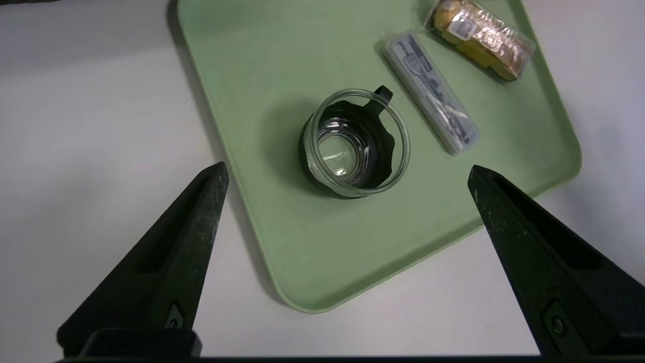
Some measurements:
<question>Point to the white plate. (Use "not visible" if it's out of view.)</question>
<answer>not visible</answer>
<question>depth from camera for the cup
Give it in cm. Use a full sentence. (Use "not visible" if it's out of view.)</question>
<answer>In this image, the depth of the cup is roughly 27.1 cm.</answer>
